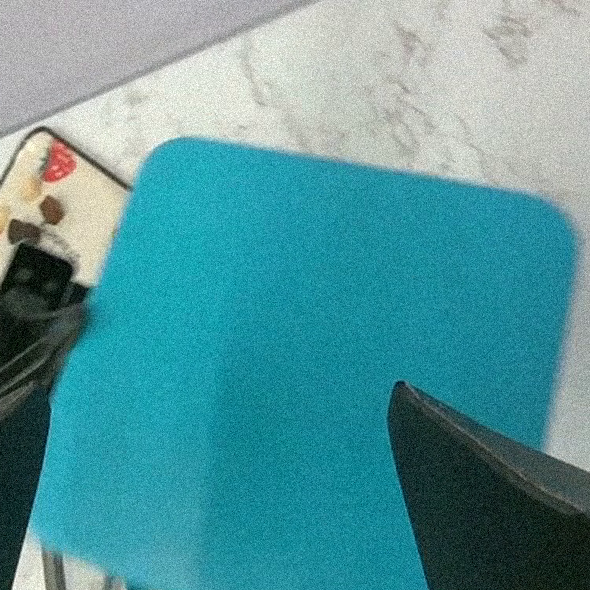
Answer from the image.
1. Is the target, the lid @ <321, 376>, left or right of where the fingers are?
right
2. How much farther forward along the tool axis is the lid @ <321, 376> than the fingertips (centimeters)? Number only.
4.5
